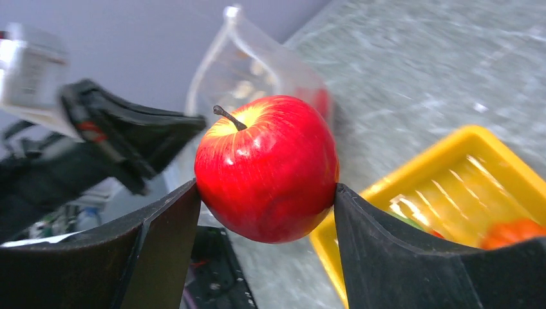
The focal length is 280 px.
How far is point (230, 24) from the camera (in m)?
0.27
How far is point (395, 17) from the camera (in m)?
0.48
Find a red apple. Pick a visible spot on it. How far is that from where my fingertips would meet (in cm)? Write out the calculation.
Where the fingertips would meet: pixel (267, 188), depth ~ 14.9 cm
Red apple: pixel (267, 170), depth ~ 12.3 cm
Forward = object depth - fingertip depth = 12.3 - 14.9 = -2.6 cm
Right of the fingertips ~ 0.1 cm
Down from the fingertips ~ -1.1 cm
Total distance = sqrt(forward**2 + right**2 + down**2) = sqrt((-2.6)**2 + 0.1**2 + (-1.1)**2) = 2.8 cm
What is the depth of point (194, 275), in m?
0.50
